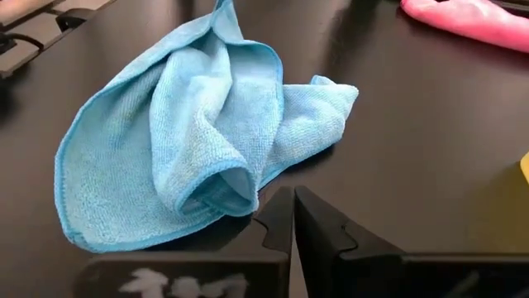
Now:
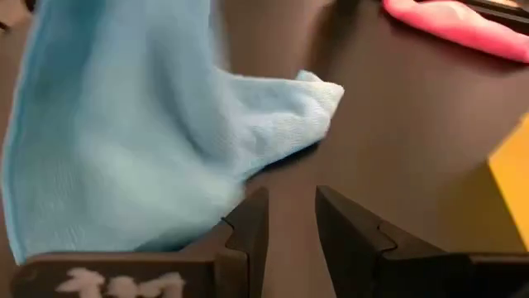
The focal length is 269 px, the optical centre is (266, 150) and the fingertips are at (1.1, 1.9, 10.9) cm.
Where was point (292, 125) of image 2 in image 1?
[305, 129]
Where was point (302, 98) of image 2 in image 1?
[315, 102]
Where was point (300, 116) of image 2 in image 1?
[314, 120]
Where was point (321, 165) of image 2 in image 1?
[338, 168]
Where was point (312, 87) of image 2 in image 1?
[326, 90]
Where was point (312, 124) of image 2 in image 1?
[326, 127]
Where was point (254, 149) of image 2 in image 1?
[272, 153]
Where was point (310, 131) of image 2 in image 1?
[324, 134]
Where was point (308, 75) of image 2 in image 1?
[322, 79]
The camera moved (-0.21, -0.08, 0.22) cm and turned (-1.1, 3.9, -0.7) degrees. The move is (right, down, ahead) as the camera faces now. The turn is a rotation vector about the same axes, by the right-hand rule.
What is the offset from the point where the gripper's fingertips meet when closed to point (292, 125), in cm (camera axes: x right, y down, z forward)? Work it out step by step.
In image 1: (305, 129)
Lens distortion: small
Without the rotation = (305, 129) rotated by (1.1, -3.9, 0.7) degrees = (287, 124)
Shift in x = 287 - 292 = -5 px, too small to triangulate
Depth by eye ≈ 21.8 cm
Right of the camera = (x - centre x) * depth / focal length = (292 - 266) * 21.8 / 269 = 2.1 cm
Down from the camera = (y - centre y) * depth / focal length = (125 - 150) * 21.8 / 269 = -2.0 cm
From the fingertips = (right, down, depth) - fingertips = (2.1, -2.0, 21.8) - (1.1, 1.9, 10.9) = (1.0, -3.9, 10.9) cm
Between the fingers? no
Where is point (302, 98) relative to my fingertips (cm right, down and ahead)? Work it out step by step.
In image 1: (315, 102)
Lens distortion: small
Without the rotation = (315, 102) rotated by (1.1, -3.9, 0.7) degrees = (297, 98)
Shift in x = 297 - 302 = -5 px, too small to triangulate
Depth by eye ≈ 23.2 cm
Right of the camera = (x - centre x) * depth / focal length = (302 - 266) * 23.2 / 269 = 3.1 cm
Down from the camera = (y - centre y) * depth / focal length = (98 - 150) * 23.2 / 269 = -4.5 cm
From the fingertips = (right, down, depth) - fingertips = (3.1, -4.5, 23.2) - (1.1, 1.9, 10.9) = (2.0, -6.4, 12.3) cm
Between the fingers? no
